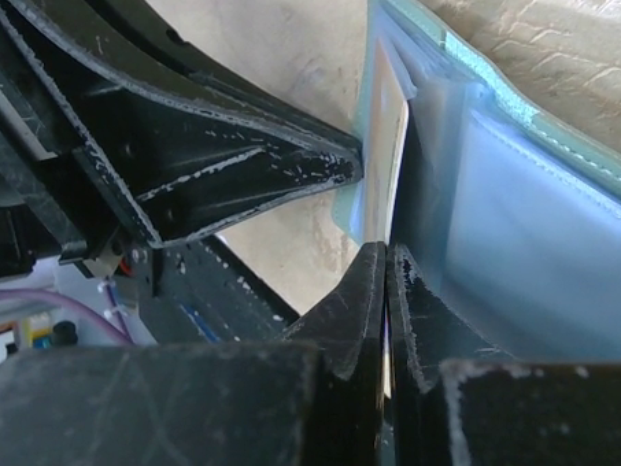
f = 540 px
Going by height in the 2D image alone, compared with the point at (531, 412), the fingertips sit higher.
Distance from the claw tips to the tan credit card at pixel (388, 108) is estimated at 2 in.
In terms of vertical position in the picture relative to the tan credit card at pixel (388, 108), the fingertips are further down.
